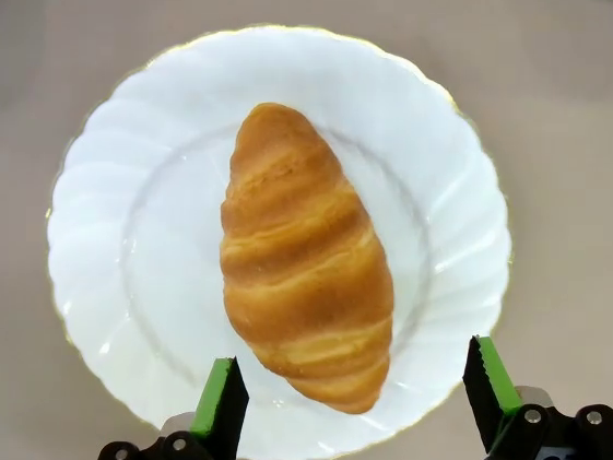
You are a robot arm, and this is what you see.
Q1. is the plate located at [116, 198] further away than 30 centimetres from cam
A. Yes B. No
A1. B

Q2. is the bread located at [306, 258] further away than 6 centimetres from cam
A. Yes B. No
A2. A

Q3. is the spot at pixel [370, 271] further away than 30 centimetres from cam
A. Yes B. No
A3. B

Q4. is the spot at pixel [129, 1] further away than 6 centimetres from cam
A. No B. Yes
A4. B

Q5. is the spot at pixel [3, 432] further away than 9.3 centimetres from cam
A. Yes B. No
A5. A

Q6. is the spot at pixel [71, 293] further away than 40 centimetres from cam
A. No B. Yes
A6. A

